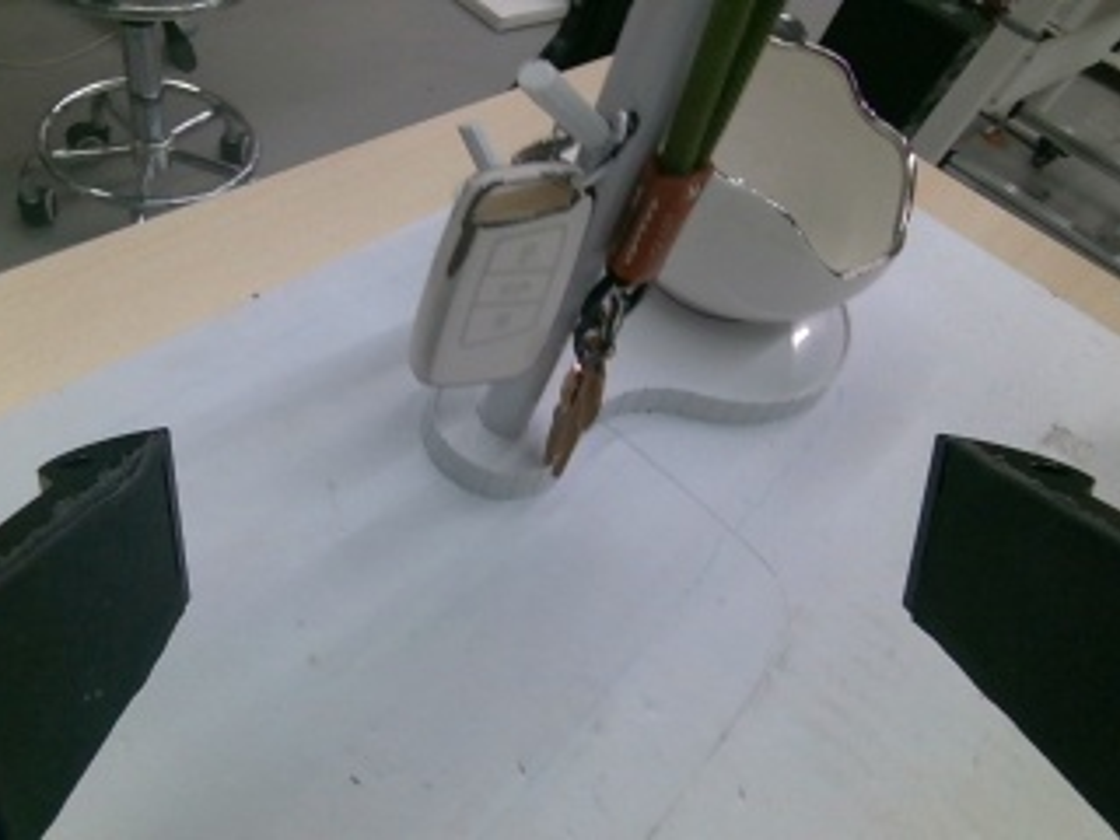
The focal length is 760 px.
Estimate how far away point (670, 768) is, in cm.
23.3
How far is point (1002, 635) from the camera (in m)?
0.081
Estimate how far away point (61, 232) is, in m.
1.177
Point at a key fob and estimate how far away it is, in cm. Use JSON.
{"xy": [523, 208], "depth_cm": 18.5}
